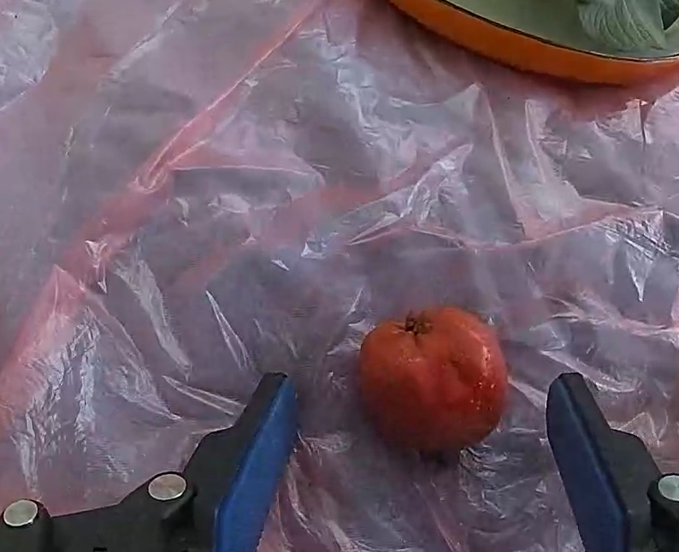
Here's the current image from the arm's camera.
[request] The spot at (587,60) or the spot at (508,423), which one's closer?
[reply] The spot at (508,423).
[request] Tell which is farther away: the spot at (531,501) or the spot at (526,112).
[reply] The spot at (526,112).
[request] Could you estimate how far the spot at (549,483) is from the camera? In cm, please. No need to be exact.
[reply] About 11 cm.
